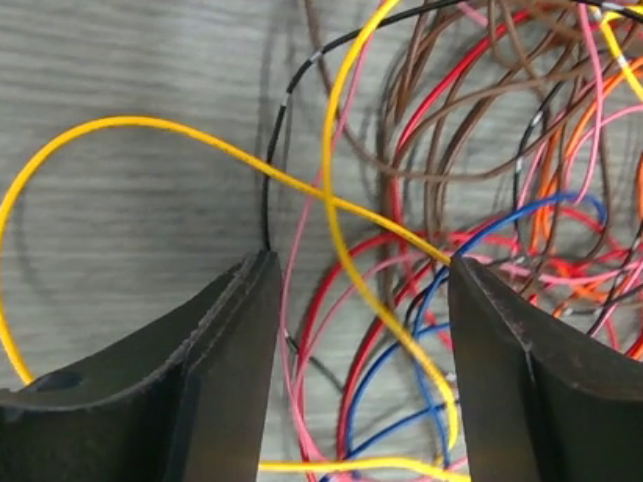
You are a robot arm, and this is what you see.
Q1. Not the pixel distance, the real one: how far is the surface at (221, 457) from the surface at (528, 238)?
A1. I get 11.3 centimetres.

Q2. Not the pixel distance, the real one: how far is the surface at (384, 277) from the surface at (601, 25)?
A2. I get 8.7 centimetres.

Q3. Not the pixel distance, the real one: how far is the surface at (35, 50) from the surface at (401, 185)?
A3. I get 8.9 centimetres.

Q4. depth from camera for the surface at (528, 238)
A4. 17.6 centimetres.

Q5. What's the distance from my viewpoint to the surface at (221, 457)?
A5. I'd say 9.8 centimetres.

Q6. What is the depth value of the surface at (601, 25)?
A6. Its depth is about 14.8 centimetres.

